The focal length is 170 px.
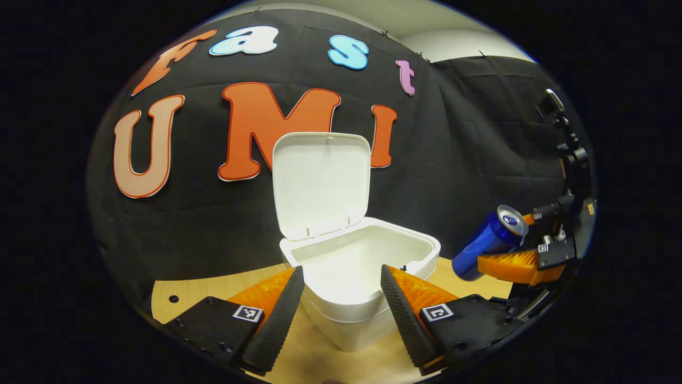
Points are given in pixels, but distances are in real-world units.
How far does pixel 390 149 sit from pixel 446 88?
1.443 feet

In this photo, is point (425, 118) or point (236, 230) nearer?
point (236, 230)

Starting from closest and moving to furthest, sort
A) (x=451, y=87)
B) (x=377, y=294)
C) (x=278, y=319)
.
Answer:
(x=278, y=319)
(x=377, y=294)
(x=451, y=87)

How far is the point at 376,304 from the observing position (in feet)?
0.385

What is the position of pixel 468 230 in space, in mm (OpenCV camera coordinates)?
(579, 177, 589)

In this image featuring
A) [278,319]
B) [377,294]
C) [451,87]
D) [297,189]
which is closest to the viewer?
[278,319]

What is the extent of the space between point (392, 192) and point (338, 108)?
0.338m

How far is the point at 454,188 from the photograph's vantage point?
578mm

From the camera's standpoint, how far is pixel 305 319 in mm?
284

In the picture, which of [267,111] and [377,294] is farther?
[267,111]

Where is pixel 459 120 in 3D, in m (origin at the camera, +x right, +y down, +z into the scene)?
(0.483, -0.342, 0.496)

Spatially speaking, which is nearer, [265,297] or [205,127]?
[265,297]

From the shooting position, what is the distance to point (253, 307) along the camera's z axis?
0.064 m

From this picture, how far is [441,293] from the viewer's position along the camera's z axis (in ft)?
0.251

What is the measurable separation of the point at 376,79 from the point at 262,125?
1.290ft

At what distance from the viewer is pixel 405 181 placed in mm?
524

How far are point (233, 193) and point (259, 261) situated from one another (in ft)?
0.740

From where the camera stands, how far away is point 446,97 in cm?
48.3

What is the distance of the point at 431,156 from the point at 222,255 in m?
0.727

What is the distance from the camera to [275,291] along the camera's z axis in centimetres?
9.1

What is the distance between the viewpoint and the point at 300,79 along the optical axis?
1.030ft

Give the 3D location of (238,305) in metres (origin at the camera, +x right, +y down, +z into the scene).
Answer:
(-0.055, 0.067, 0.062)

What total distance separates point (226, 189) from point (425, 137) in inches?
23.99
